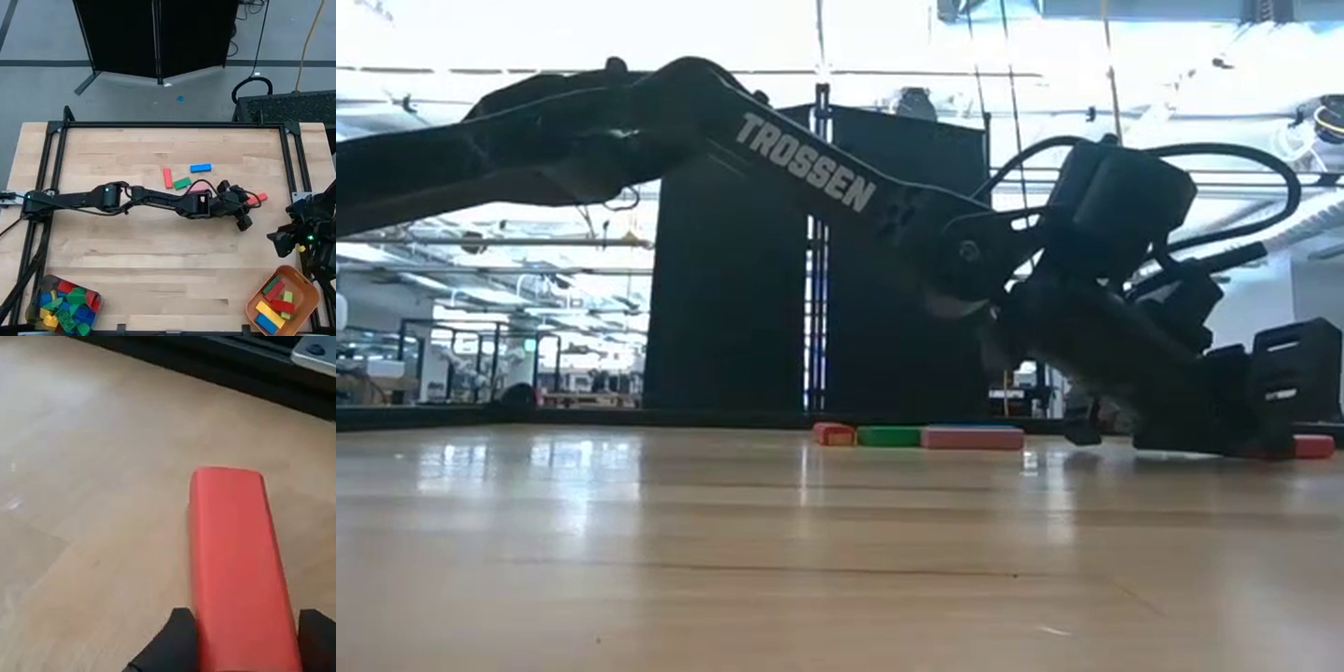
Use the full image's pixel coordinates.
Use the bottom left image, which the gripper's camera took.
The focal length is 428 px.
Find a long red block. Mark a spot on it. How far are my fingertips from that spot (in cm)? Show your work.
Where the fingertips would meet: pixel (238, 640), depth ≈ 11.0 cm
Long red block: pixel (233, 561), depth ≈ 11.1 cm
Forward = object depth - fingertip depth = 11.1 - 11.0 = 0.1 cm
Right of the fingertips ≈ -0.1 cm
Down from the fingertips ≈ -2.0 cm
Distance = √(forward² + right² + down²) = √(0.1² + (-0.1)² + (-2.0)²) = 2.0 cm
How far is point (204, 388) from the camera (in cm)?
18.6
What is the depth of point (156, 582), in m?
0.12
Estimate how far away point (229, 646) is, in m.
0.10
